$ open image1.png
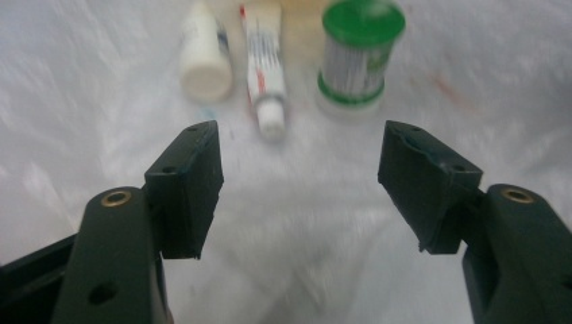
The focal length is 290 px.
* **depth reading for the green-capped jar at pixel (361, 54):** 14.1 centimeters.
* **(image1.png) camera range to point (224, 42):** 18.5 centimeters.
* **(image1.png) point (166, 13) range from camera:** 22.9 centimeters.
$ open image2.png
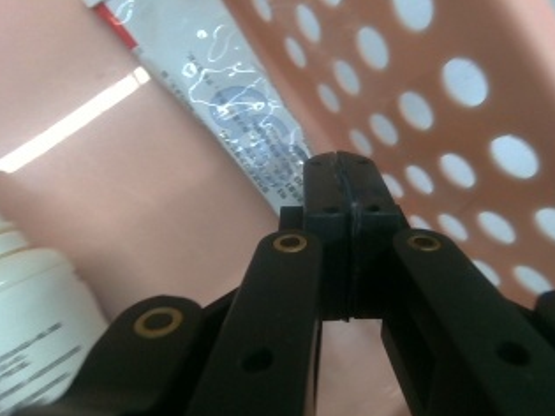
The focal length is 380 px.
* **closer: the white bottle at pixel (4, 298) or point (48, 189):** The white bottle at pixel (4, 298).
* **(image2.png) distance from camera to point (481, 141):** 6.5 centimeters.
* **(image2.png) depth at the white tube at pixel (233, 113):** 10.8 centimeters.
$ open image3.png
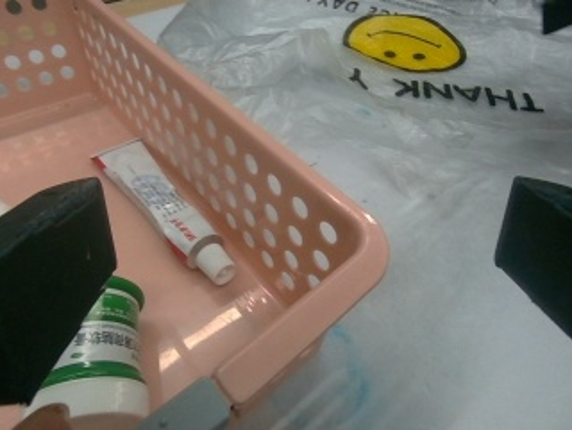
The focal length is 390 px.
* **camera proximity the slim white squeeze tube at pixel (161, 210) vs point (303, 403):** Point (303, 403).
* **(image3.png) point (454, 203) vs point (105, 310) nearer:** Point (105, 310).
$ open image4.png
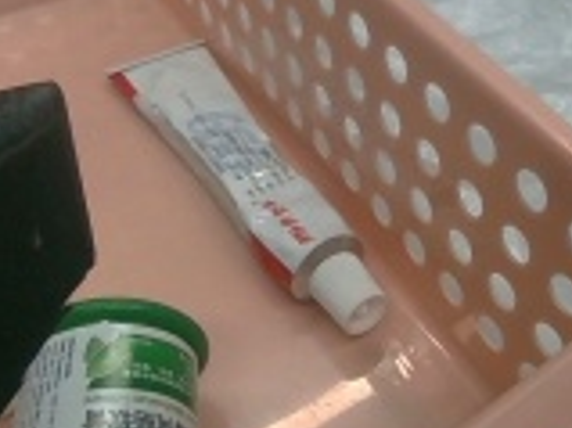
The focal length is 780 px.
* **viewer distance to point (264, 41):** 23.1 centimeters.
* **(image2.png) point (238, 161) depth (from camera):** 10.8 centimeters.
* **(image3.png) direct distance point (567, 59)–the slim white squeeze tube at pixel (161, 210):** 42.5 centimeters.
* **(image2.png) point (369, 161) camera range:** 9.8 centimeters.
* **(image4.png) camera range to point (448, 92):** 15.7 centimeters.
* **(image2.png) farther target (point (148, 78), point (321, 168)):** Point (148, 78).
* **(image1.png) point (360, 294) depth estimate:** 12.6 centimeters.
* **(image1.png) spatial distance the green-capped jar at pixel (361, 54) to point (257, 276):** 11.5 centimeters.
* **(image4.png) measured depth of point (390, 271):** 21.1 centimeters.
